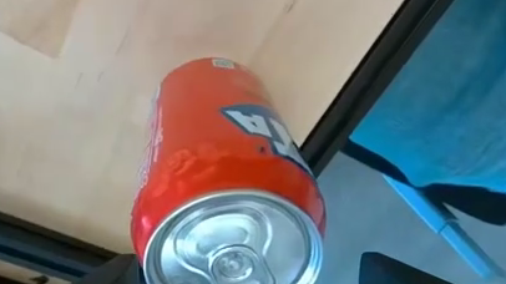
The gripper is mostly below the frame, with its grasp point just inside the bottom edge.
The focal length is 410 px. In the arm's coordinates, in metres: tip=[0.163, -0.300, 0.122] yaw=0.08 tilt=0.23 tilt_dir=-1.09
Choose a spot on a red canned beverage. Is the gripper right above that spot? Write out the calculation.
Red canned beverage: at (228, 217)
Spot straight below the gripper: (244, 237)
Error right in the image ~ -0.005 m
Error up in the image ~ 0.008 m
Image right, in the arm's axes = (cos(yaw), sin(yaw)) = (cos(0.08), sin(0.08)) = (0.997, 0.080)
Image up, in the arm's axes = (-sin(yaw), cos(yaw)) = (-0.080, 0.997)
Move = error right * image right + error up * image up = -0.005 * (0.997, 0.080) + 0.008 * (-0.080, 0.997) = (-0.006, 0.008) m
Goal = tip + move = (0.163, -0.300) + (-0.006, 0.008) = (0.157, -0.292) m
Distance to move = sqrt((-0.006)**2 + 0.008**2) = 0.010 m
Lined up (within 0.02 m)? 0.010 < 0.02, so yes
